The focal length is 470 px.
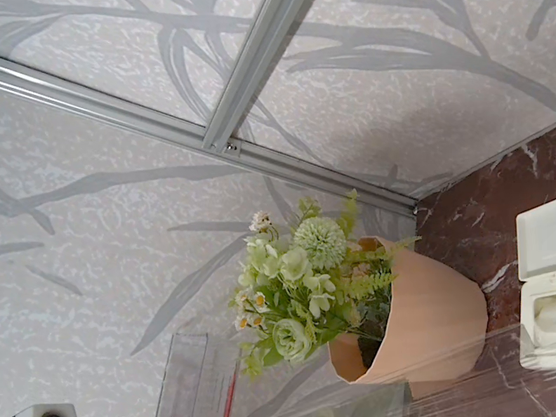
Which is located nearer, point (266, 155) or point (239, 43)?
point (239, 43)

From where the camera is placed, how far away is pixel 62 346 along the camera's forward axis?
74.2 centimetres

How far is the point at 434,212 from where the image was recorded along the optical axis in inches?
33.19

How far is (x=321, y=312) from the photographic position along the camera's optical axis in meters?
0.575

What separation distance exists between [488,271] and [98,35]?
59.5cm

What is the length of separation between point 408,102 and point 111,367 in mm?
563

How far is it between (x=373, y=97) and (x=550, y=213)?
305mm

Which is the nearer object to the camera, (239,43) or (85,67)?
(239,43)

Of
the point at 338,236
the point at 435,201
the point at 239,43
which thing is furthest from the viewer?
the point at 435,201

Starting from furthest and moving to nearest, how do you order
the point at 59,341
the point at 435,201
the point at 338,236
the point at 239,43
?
the point at 435,201 → the point at 59,341 → the point at 239,43 → the point at 338,236

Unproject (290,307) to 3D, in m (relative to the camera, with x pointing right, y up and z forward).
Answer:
(0.017, -0.116, 0.597)

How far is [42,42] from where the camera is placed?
746mm

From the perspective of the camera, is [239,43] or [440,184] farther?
[440,184]

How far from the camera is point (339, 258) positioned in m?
0.584

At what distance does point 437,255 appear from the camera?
80.1cm

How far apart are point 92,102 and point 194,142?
14.6 cm

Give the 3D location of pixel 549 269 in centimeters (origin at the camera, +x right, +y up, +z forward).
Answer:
(28.8, -5.8, 45.5)

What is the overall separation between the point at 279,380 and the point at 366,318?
0.852ft

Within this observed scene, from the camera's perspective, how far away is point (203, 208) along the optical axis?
0.852 metres

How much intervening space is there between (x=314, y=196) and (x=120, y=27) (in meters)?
0.388

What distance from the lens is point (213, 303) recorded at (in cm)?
81.5

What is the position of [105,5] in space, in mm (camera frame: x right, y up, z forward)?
(-184, 209, 651)

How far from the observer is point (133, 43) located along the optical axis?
0.704 metres
